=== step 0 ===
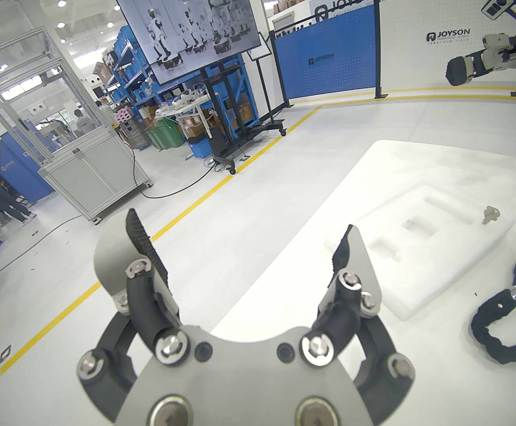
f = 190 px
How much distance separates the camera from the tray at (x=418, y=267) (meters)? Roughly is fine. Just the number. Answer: 0.3
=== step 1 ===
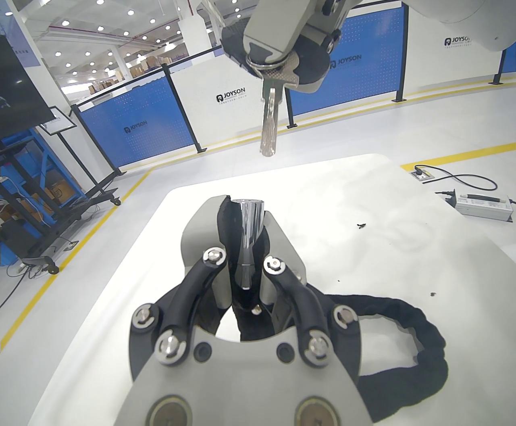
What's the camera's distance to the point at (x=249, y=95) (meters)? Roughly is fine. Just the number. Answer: 2.5
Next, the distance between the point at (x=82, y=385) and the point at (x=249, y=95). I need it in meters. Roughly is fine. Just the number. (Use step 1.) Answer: 2.9
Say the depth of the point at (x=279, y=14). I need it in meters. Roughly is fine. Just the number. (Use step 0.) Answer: 2.7
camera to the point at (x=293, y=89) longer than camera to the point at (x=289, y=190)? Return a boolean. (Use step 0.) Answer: true
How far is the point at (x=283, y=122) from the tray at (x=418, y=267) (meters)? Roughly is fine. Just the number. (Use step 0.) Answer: 3.1
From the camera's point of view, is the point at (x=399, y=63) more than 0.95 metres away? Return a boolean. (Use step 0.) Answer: true
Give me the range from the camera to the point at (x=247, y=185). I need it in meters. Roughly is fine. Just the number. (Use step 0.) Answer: 2.0
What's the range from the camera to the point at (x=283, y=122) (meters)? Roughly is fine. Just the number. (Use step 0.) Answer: 3.0
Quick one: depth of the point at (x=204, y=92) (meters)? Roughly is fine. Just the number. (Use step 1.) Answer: 2.5
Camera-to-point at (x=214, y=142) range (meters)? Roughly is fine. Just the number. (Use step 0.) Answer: 2.3
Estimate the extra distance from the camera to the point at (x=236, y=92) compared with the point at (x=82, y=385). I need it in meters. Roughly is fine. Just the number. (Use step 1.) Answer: 2.3
